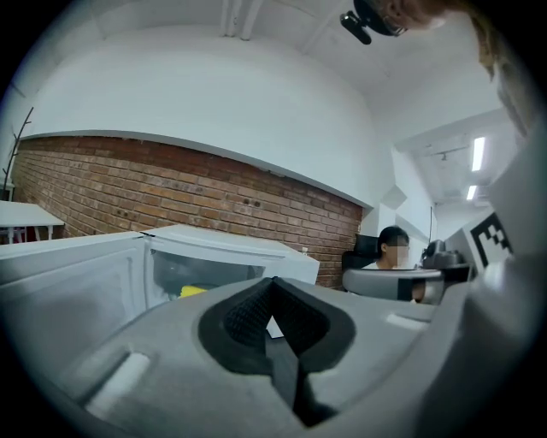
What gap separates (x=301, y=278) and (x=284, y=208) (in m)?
0.601

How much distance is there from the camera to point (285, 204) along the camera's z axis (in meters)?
0.878

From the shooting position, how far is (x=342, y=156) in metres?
0.922

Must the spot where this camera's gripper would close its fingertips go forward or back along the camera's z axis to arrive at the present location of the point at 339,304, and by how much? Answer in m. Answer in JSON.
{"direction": "back", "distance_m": 0.049}

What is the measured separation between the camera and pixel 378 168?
115.5 centimetres

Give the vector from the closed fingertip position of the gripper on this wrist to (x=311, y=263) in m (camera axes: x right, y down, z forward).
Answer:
(0.095, 0.072, 0.218)

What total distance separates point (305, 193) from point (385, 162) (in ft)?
3.752

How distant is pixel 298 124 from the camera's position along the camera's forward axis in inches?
30.51

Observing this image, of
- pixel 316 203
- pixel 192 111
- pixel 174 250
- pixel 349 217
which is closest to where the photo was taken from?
pixel 174 250

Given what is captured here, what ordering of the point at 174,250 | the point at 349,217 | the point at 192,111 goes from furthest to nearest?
the point at 349,217 → the point at 192,111 → the point at 174,250

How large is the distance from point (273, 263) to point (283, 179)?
0.677 m

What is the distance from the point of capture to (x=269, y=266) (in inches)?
12.57

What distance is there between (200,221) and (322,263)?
3.134ft

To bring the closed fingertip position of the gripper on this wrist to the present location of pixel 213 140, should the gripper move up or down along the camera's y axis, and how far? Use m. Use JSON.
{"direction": "up", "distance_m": 0.461}

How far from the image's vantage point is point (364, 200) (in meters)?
1.025

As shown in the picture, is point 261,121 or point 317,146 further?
point 317,146

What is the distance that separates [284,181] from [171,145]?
2.555 ft

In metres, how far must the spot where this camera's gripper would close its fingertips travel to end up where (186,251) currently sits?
0.246

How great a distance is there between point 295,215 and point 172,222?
78.7 cm

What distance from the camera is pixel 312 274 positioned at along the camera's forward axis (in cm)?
32.8

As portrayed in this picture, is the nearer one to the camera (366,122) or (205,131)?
(205,131)

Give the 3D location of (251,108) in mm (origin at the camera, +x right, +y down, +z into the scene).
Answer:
(-135, -680, 655)

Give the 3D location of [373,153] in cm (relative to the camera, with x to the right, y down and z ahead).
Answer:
(112.1, -71.4, 113.7)

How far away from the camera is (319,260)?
0.981 m

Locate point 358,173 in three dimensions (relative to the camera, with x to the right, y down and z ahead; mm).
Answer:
(762, -396, 1000)

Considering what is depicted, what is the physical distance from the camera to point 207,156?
69.5 cm

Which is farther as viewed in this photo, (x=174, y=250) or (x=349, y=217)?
(x=349, y=217)
